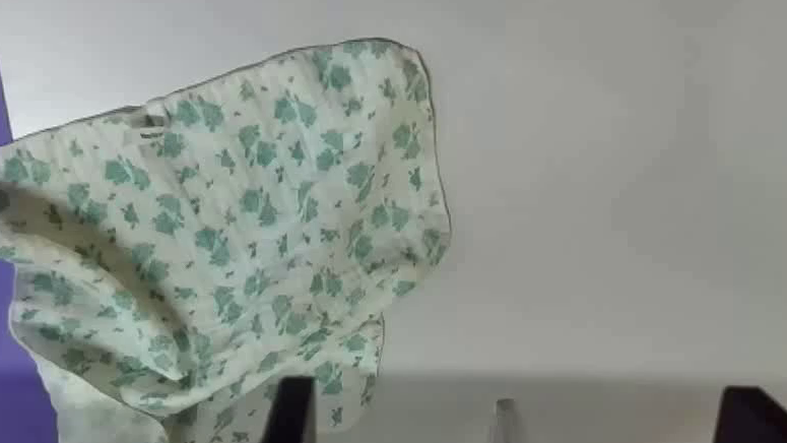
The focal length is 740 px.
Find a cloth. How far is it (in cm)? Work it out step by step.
Pixel: (255, 199)
Edges: (14, 337), (447, 203)
Size in the image = sqrt((447 - 14)**2 + (337 - 203)**2) = 453 px
Actual size ~ 27.8 cm
Distance from the camera = focal length * actual size / size in the image = 740 * 27.8 / 453 = 45.4 cm
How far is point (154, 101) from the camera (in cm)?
42.2
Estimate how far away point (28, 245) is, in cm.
40.4
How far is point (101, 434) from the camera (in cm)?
47.7
